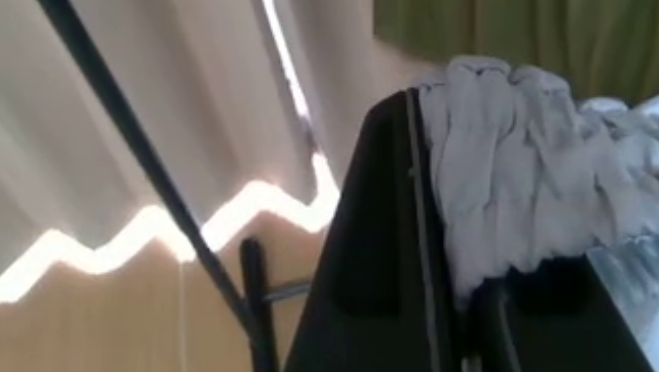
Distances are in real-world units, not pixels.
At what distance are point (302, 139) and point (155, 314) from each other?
383 mm

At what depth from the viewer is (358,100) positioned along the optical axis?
101.4 centimetres

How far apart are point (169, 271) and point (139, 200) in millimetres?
147

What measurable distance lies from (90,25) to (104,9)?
3.1 cm

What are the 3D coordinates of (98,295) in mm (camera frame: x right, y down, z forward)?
(-387, 183, 1170)

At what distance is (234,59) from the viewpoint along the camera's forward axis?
2.921 ft

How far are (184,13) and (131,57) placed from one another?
3.90 inches

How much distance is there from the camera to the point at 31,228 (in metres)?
1.11

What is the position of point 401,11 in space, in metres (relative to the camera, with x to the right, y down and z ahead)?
(0.095, -0.232, 0.863)

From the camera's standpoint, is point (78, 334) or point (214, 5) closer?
point (214, 5)

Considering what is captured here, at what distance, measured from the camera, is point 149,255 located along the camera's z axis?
1190mm

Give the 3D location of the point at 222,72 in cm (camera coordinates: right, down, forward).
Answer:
(-14.3, -15.5, 90.3)

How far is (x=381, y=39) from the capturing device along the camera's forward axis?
3.014 feet

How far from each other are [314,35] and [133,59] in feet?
0.77

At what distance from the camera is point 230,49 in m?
0.87

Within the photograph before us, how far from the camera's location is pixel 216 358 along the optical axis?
1071mm

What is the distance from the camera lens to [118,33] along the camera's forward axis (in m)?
0.83

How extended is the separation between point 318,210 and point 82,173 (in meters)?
0.38

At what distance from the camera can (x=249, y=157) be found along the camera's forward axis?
1.05m
